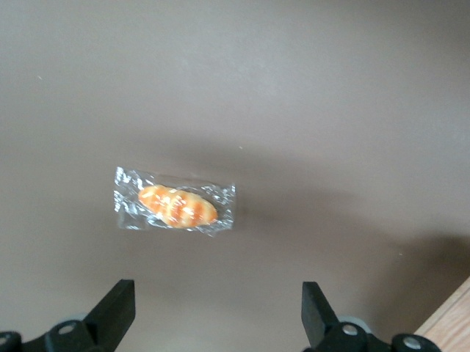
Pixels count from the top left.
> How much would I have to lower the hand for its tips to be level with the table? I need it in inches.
~12.8 in
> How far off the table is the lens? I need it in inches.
~18.5 in
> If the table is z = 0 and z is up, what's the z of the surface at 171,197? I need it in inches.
~1.2 in
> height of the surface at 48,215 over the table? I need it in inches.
~0.0 in
